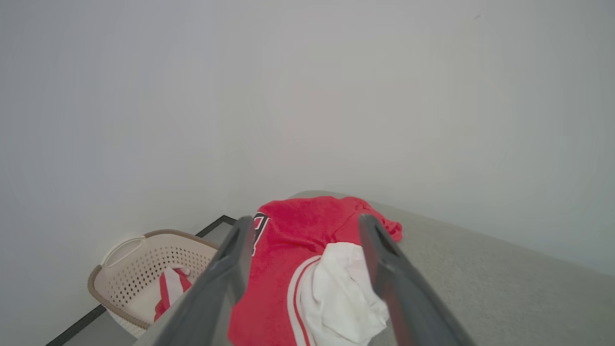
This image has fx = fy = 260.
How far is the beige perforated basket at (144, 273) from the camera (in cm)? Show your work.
Real size ≈ 24.8 cm
Edges: (108, 310), (184, 233)
Size in pixels = sqrt((184 - 108)^2 + (310 - 233)^2) = 108 px
Distance from the camera = focal length * real size / size in pixels = 260 * 24.8 / 108 = 59.7 cm
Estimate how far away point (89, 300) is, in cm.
58.3
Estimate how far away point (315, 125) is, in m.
0.657
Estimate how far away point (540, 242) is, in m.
0.552
